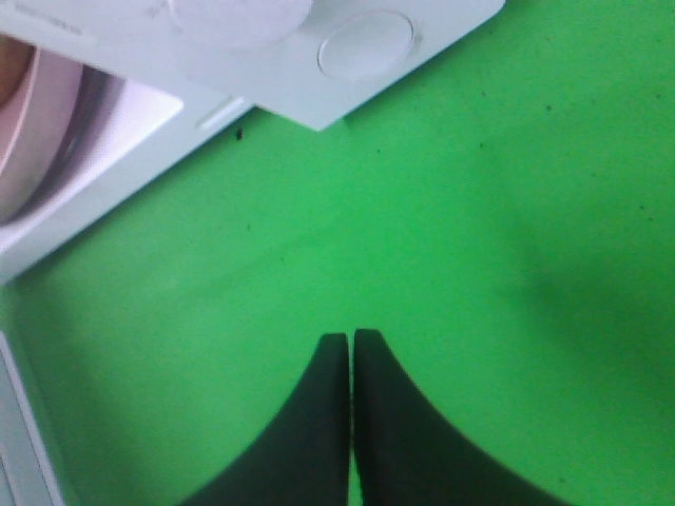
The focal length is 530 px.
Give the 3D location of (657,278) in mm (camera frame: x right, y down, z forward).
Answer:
(101, 14, 168)

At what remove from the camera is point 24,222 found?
1.090ft

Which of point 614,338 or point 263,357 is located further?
point 263,357

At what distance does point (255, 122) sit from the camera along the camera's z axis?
280 millimetres

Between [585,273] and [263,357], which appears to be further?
[263,357]

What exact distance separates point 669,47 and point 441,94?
0.080 meters

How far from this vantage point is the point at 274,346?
0.253 meters

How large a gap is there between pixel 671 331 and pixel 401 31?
0.126m

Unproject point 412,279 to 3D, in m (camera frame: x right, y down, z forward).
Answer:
(0.031, 0.019, 0.216)

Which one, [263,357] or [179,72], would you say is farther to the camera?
[263,357]

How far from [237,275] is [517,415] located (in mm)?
150

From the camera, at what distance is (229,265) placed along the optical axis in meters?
0.278

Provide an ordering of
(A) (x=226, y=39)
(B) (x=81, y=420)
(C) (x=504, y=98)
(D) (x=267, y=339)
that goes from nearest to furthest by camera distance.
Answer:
(A) (x=226, y=39) < (C) (x=504, y=98) < (D) (x=267, y=339) < (B) (x=81, y=420)

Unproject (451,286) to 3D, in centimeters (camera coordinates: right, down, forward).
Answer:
(4.5, 2.0, 20.6)

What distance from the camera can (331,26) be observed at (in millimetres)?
162

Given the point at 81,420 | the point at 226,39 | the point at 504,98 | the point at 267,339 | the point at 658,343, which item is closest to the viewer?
the point at 226,39

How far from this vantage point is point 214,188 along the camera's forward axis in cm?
29.3

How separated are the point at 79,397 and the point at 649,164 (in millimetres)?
346

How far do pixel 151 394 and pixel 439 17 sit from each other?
0.827ft

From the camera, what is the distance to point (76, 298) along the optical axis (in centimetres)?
36.2

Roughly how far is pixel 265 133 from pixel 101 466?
0.743 ft

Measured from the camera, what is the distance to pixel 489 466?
68mm

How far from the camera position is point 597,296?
0.177m
